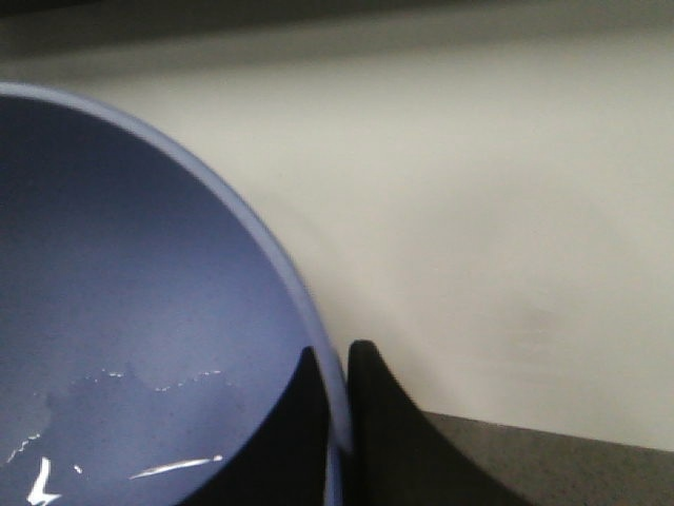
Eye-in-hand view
How far from the camera would you say the point at [33, 403] is?
Options: 82 millimetres | 162 millimetres
162 millimetres
Depth of the point at [299, 98] from the viewer?
Options: 326 millimetres | 99 millimetres | 180 millimetres
326 millimetres
Find the distance between the point at [158, 285] and the camera.
Options: 114 millimetres | 161 millimetres
161 millimetres
For this image, determine the depth of the point at [516, 377].
Options: 375 millimetres | 679 millimetres | 1229 millimetres | 207 millimetres
375 millimetres
Which is closer to the camera if you compare the point at [464, 345] and the point at [149, 423]?
Options: the point at [464, 345] | the point at [149, 423]
the point at [149, 423]
Could you estimate how far the point at [622, 202] is from the camera?
Options: 89 millimetres | 48 millimetres | 303 millimetres | 164 millimetres
303 millimetres
Distance, the point at [464, 345] to the point at [149, 423]?
Options: 408 millimetres | 260 millimetres | 166 millimetres | 640 millimetres
260 millimetres
